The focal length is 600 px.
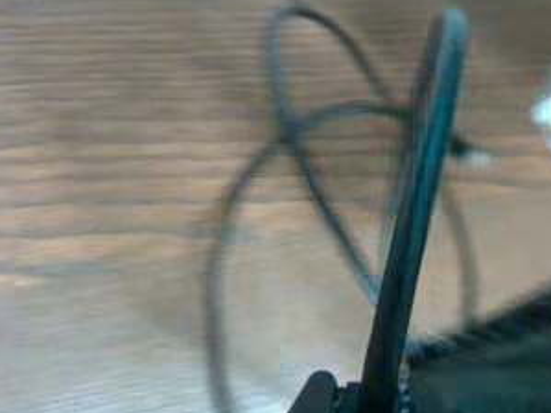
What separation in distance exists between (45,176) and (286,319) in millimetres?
145

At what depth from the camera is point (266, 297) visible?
13.07 inches

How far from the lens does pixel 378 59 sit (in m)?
0.368

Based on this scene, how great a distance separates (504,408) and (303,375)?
167mm

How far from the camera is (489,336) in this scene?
172 mm

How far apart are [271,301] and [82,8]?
0.190 meters

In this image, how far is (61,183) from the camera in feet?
1.071

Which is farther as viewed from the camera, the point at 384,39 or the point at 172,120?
the point at 384,39

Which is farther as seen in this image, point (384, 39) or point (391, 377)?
point (384, 39)

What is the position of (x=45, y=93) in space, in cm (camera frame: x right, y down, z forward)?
(-11.8, -5.9, 33.3)

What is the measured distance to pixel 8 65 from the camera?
333 millimetres

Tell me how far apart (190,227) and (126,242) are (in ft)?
0.108

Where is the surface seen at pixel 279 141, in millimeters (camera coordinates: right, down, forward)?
(3, -38, 349)

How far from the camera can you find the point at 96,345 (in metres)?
0.315

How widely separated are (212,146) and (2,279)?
121 mm

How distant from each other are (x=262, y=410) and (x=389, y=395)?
246mm

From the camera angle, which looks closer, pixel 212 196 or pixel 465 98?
pixel 212 196

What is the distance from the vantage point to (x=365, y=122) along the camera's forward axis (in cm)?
35.9

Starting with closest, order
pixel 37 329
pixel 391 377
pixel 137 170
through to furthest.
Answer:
pixel 391 377
pixel 37 329
pixel 137 170

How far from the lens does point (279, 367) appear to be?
326 millimetres

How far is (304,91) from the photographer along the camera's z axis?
0.357m

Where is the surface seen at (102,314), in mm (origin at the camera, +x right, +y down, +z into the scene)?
(-85, 54, 318)

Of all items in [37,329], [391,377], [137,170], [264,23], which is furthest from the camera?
[264,23]
